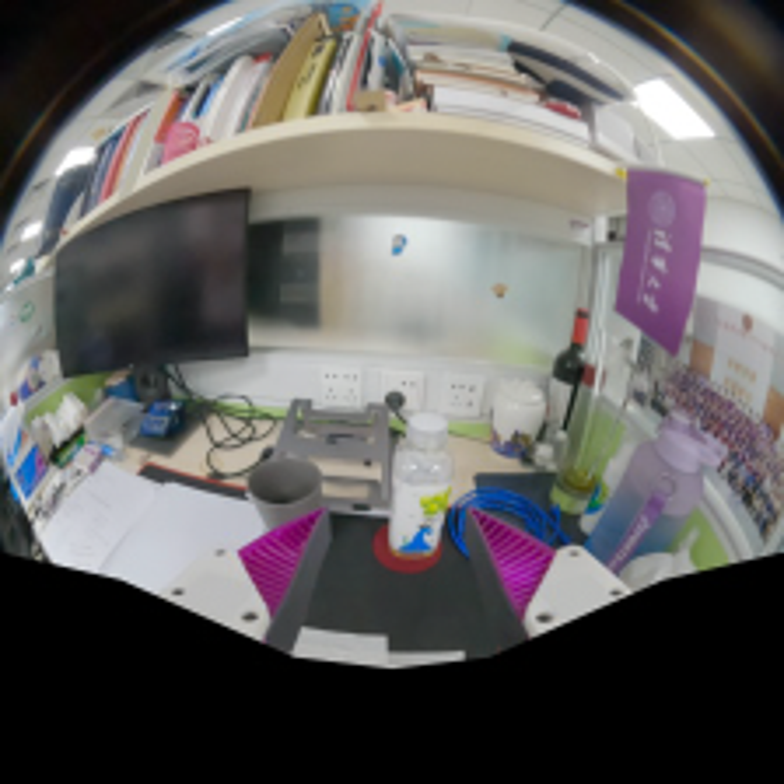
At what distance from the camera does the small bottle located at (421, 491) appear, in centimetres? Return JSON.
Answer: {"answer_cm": 27}
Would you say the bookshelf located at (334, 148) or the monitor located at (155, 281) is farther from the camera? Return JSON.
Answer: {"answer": "monitor"}
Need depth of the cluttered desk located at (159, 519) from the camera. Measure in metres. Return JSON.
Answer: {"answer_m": 0.32}
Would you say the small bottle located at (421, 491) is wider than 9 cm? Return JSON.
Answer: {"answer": false}
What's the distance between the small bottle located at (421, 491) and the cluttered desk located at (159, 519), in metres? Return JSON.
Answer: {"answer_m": 0.39}
